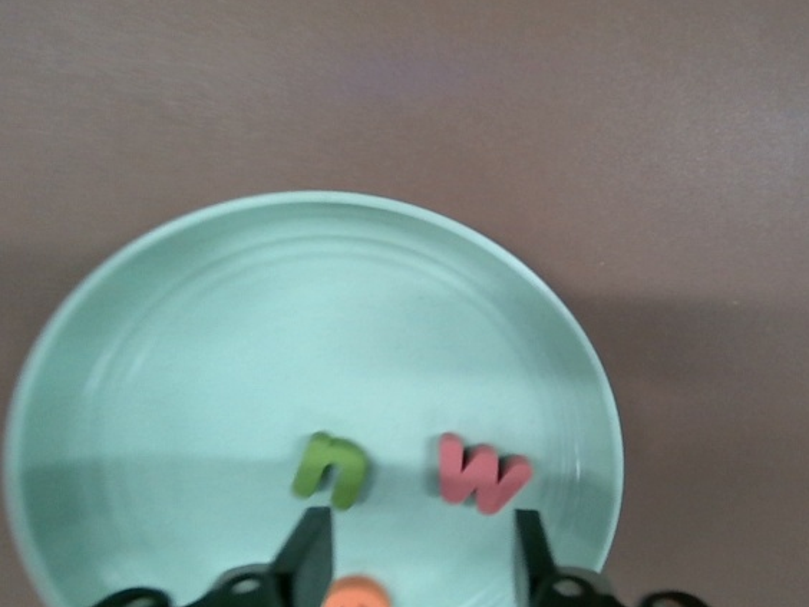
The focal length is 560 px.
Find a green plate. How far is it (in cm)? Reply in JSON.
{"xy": [268, 320], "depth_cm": 18.9}
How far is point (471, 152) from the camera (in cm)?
18.7
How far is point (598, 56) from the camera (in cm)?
18.4
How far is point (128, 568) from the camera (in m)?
0.20
